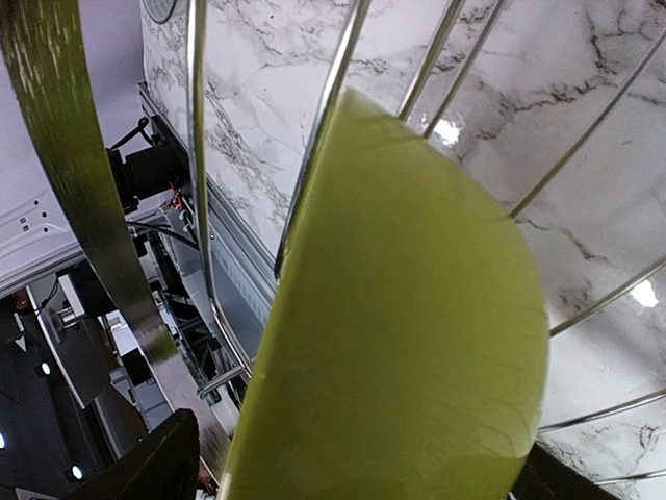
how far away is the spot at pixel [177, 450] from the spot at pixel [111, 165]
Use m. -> 0.399 m
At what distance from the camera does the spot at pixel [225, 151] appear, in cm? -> 28.7 cm
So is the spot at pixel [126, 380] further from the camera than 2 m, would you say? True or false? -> true
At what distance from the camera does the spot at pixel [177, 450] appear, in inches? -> 3.0 in
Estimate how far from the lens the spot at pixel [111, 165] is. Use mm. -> 374 mm
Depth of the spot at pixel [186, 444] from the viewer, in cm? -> 8.2 cm
